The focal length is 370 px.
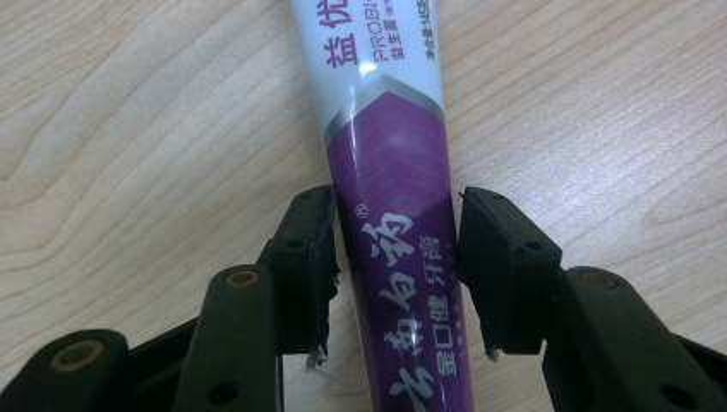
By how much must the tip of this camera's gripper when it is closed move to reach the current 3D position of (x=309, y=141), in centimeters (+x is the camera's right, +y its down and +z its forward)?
(-2.7, -2.8, 0.4)

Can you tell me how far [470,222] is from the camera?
87 millimetres

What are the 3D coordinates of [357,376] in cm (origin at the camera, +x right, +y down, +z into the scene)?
(-0.2, 5.8, 12.6)

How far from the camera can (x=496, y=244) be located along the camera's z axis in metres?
0.075

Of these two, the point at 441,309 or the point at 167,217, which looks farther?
the point at 167,217

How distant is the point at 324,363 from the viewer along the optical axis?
0.126 meters

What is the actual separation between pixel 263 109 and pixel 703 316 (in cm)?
15.6

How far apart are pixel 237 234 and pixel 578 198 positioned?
0.359 ft

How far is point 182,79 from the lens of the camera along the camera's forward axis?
0.116 m

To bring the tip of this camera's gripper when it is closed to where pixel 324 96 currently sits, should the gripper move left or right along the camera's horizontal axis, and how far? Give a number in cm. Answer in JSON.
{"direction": "left", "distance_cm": 2.0}

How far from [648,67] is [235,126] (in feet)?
0.417

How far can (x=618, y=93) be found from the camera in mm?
112

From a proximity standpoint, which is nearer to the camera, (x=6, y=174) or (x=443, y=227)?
(x=443, y=227)

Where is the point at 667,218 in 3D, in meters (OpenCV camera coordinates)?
(0.095, 0.004, 0.116)

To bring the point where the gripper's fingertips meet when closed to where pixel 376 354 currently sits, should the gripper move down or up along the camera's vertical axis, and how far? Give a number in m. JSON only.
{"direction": "down", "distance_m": 0.032}

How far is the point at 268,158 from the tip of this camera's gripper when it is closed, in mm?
46

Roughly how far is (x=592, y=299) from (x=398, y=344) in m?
0.048

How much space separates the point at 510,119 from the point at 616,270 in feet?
0.196

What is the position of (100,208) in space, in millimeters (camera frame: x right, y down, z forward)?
(-87, 1, 123)

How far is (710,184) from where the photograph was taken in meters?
0.114

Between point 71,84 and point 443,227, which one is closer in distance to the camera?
point 443,227

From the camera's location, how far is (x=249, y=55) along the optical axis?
4.52 inches

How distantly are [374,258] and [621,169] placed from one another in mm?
83

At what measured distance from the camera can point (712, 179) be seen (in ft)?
0.374

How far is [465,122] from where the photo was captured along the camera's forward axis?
0.115m
